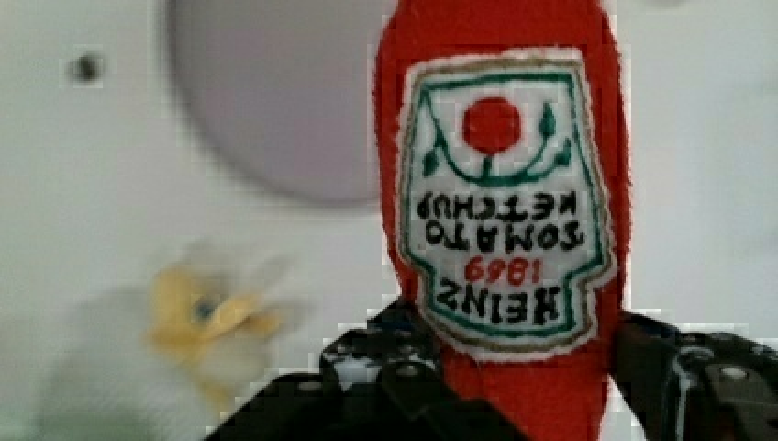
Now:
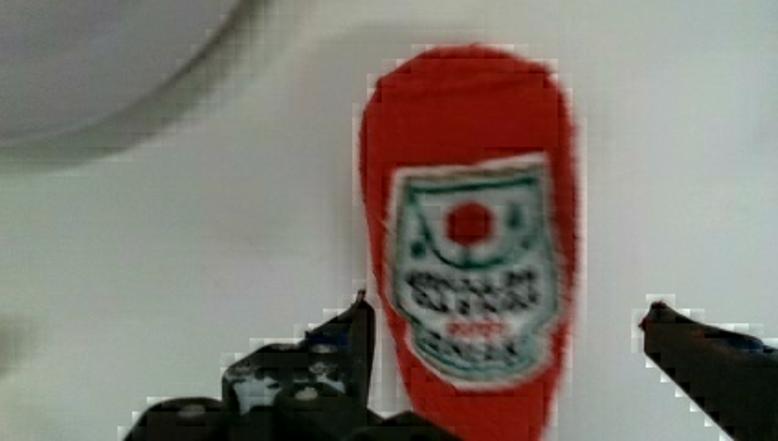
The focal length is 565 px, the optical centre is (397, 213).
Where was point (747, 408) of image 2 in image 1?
on the gripper
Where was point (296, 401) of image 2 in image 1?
on the gripper
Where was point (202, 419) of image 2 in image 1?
on the gripper
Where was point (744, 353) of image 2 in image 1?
on the gripper
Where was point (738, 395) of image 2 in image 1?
on the gripper
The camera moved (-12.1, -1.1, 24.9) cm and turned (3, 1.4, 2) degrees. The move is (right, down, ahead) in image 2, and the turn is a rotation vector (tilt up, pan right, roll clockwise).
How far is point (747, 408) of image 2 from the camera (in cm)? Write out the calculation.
In image 1: it moves with the camera, so can't triangulate
Estimated depth ≈ 12.2 cm
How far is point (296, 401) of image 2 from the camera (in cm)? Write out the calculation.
In image 1: it moves with the camera, so can't triangulate
Estimated depth ≈ 9.9 cm
